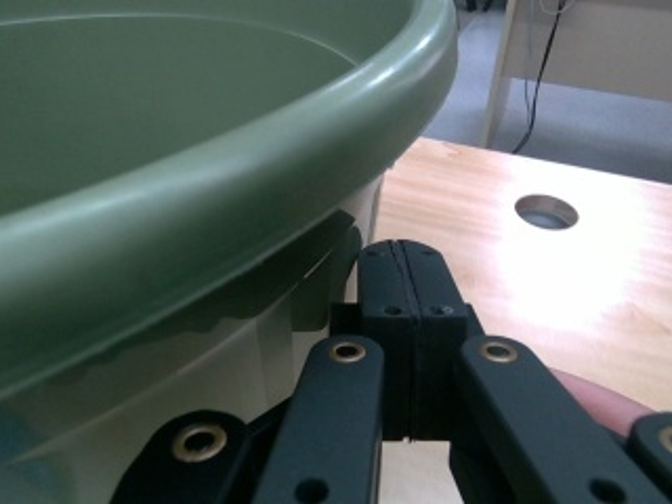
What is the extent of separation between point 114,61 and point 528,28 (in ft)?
4.669

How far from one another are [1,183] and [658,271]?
0.386m

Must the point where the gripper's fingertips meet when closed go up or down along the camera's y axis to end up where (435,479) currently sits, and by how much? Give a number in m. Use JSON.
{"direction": "down", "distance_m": 0.097}

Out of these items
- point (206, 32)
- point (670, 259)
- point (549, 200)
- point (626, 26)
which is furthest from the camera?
point (626, 26)

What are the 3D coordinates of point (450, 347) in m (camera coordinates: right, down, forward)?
(0.020, 0.017, 0.079)

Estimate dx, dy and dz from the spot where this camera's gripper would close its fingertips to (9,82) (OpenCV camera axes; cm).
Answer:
(-15.0, -7.9, 8.3)

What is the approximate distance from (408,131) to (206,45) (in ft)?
0.518

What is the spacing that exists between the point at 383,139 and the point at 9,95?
20.1 cm

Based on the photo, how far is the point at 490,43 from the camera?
8.759 ft

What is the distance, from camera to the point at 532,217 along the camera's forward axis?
35.7cm

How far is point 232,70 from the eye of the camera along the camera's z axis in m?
0.195

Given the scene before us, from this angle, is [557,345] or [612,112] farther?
[612,112]

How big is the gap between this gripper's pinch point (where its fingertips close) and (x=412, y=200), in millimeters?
274

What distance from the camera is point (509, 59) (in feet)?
4.629

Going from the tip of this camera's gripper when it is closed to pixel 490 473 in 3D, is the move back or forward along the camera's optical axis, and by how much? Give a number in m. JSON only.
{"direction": "back", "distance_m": 0.045}

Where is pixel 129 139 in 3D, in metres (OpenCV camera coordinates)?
(-0.093, -0.051, 0.209)

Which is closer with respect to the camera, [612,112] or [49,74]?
[49,74]

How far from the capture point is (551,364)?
0.828 ft

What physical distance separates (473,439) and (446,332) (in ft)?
0.058

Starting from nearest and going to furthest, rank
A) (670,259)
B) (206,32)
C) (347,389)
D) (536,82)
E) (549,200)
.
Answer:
1. (347,389)
2. (206,32)
3. (670,259)
4. (549,200)
5. (536,82)

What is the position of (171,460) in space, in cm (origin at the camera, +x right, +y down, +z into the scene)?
(-2.0, 2.5, 5.6)

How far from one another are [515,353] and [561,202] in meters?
0.344

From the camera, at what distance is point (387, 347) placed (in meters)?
0.080

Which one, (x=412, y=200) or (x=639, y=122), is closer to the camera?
(x=412, y=200)

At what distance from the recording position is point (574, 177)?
399mm

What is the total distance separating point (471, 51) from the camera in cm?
257.2

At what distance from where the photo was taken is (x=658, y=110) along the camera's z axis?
195.3 centimetres
